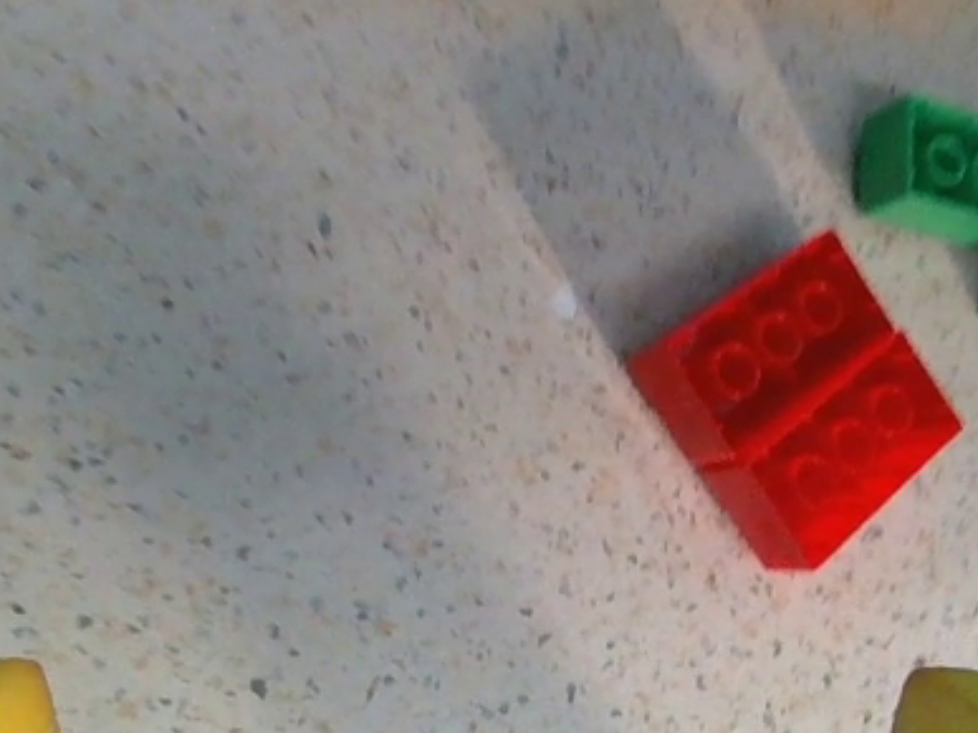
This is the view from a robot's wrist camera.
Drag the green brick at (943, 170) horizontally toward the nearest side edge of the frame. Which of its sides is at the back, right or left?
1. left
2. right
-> 1
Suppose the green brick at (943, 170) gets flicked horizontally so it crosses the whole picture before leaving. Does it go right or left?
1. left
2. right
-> 1
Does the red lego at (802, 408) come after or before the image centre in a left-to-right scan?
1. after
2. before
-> 1
